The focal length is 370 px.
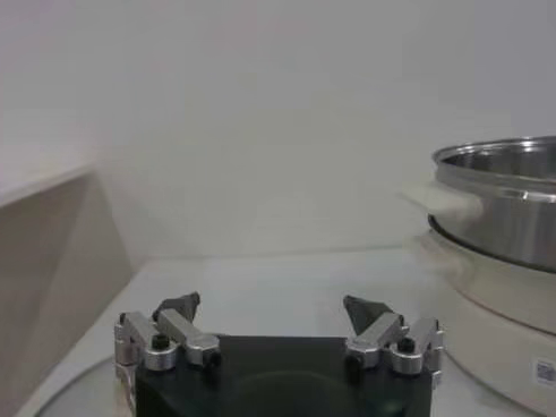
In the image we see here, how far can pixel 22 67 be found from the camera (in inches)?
24.36

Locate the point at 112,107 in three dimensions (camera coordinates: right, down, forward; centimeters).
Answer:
(-29.3, -17.9, 64.3)

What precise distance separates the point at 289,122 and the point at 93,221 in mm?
424

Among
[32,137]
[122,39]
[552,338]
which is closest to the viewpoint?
[552,338]

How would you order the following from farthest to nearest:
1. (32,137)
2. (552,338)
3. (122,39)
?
(32,137)
(122,39)
(552,338)

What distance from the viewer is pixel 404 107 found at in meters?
0.65

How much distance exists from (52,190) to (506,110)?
839 millimetres

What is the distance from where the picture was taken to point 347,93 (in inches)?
25.35

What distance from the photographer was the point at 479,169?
48.5 centimetres

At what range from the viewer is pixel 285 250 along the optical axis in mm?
733

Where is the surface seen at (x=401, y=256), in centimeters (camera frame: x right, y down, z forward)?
(22.3, 8.7, 68.7)

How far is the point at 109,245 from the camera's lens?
0.73m

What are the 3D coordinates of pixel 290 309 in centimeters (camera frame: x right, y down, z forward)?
(1.8, 14.8, 54.7)

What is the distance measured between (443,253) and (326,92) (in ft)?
1.20

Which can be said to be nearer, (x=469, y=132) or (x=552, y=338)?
(x=552, y=338)

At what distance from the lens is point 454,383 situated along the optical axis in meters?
0.39

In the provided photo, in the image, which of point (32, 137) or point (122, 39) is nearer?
point (122, 39)

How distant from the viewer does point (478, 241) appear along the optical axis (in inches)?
13.63

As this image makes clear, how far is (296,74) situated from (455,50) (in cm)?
26.5

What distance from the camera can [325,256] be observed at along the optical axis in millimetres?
706

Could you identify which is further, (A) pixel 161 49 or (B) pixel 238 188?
(B) pixel 238 188

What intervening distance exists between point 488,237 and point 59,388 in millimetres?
490

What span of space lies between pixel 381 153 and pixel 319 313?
0.31 meters
